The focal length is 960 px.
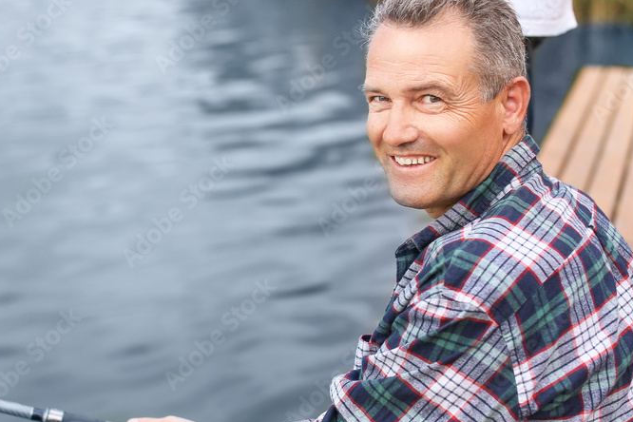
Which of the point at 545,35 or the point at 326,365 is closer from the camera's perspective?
the point at 545,35

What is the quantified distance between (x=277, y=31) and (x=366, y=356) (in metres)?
8.86

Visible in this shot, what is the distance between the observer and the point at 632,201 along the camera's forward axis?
4.48 meters

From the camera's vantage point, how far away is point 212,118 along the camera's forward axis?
6961 mm

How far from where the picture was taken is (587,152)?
5.21 metres

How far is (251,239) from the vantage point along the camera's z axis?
4.99m

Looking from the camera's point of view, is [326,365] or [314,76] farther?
[314,76]

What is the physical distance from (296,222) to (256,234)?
0.89ft

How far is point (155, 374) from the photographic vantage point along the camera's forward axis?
3.78 m

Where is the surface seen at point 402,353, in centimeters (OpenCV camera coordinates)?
(12, 21, 140)

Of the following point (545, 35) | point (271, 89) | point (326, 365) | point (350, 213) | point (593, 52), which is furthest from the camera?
point (593, 52)

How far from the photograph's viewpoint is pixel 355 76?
8.43 meters

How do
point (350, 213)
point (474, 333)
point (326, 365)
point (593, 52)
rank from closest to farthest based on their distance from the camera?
point (474, 333) → point (326, 365) → point (350, 213) → point (593, 52)

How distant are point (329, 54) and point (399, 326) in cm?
793

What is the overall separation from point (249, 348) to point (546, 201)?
2630mm

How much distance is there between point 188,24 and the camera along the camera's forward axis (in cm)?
987

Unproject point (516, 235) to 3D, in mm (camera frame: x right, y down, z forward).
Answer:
(288, 35, 1406)

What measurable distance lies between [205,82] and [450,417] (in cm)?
681

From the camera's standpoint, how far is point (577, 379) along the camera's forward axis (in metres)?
1.38

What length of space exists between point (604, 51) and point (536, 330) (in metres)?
8.97

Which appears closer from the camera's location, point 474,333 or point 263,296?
point 474,333

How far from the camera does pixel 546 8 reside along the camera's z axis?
2.60 metres

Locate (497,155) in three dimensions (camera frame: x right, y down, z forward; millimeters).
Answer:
(299, -92, 1615)
